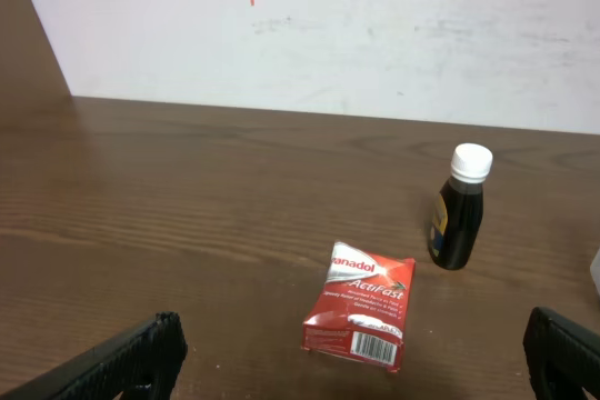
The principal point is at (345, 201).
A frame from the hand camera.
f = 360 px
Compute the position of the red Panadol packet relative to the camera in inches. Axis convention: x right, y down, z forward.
[0.2, 3.2, 9.5]
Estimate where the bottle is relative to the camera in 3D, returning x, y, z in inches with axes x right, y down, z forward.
[3.6, 0.3, 11.4]
